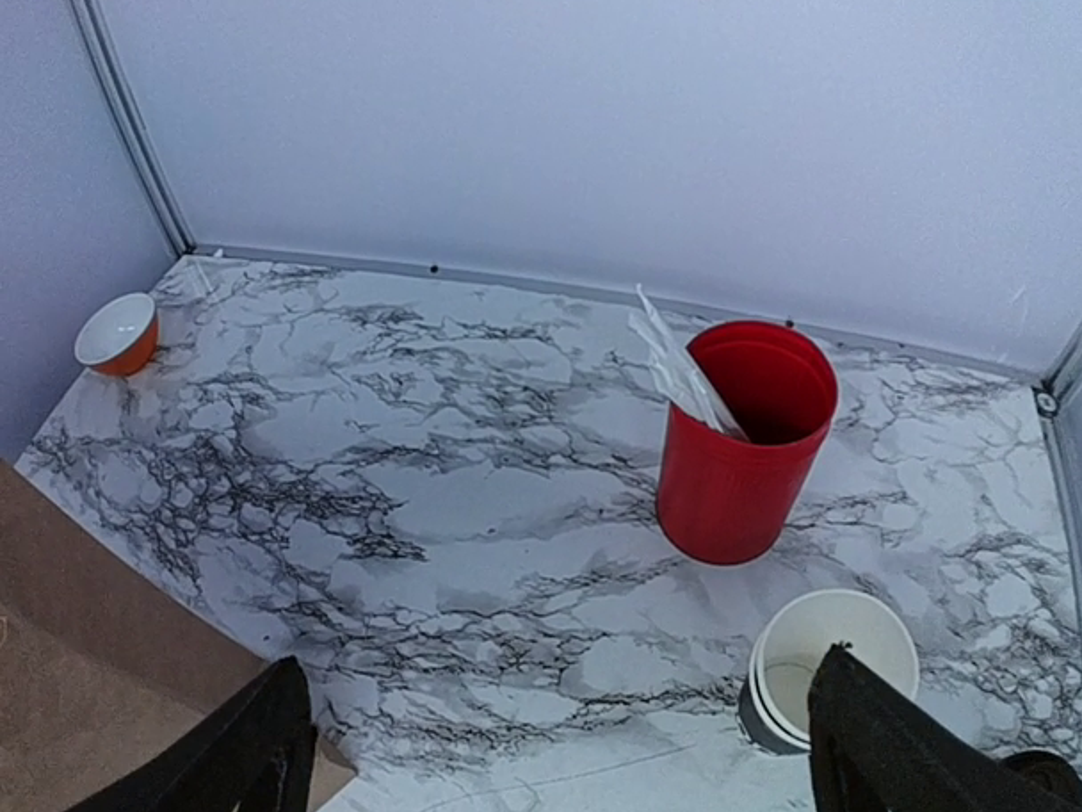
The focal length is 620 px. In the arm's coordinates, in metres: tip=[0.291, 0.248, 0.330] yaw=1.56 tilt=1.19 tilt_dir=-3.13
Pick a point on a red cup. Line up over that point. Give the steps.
Red cup: at (725, 492)
Where the gripper would land: (588, 805)
Offset right in the image ≈ 0.093 m
Offset up in the image ≈ 0.173 m
Image right, in the arm's axes = (cos(yaw), sin(yaw)) = (cos(1.56), sin(1.56)) = (0.011, 1.000)
Image up, in the arm's axes = (-sin(yaw), cos(yaw)) = (-1.000, 0.011)
Move = offset right × image right + offset up × image up = 0.093 × (0.011, 1.000) + 0.173 × (-1.000, 0.011) = (-0.172, 0.095) m
Goal = tip + move = (0.291, 0.248) + (-0.172, 0.095) = (0.119, 0.343) m
Distance to move = √((-0.172)² + 0.095²) = 0.196 m
Already lined up (within 0.02 m)? 0.196 ≥ 0.02, so no
